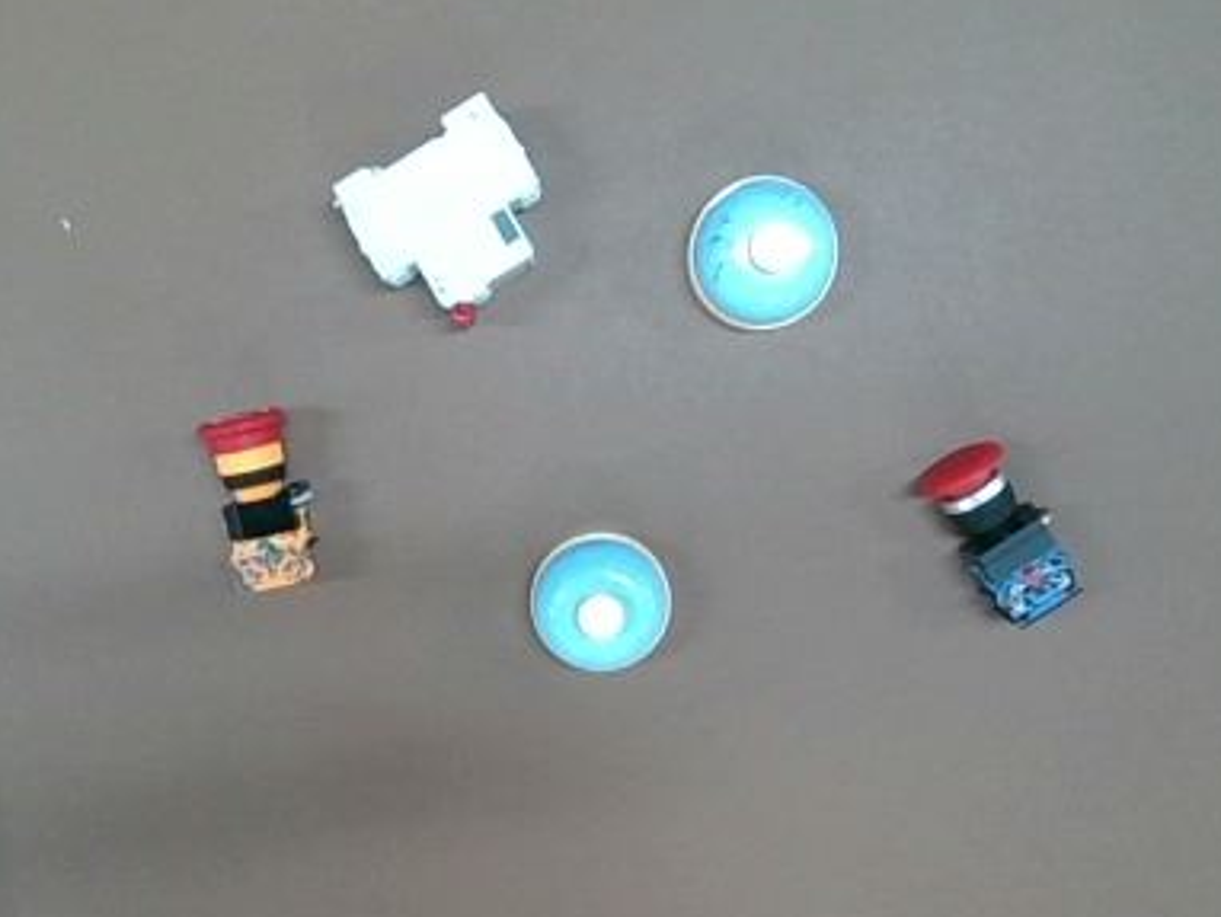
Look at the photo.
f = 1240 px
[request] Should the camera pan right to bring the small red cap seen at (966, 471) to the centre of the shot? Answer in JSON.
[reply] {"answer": "yes"}
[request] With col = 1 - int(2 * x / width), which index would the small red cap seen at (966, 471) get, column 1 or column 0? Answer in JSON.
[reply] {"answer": "column 0"}
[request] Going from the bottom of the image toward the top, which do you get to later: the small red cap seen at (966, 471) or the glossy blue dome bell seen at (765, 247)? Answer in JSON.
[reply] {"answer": "the glossy blue dome bell"}
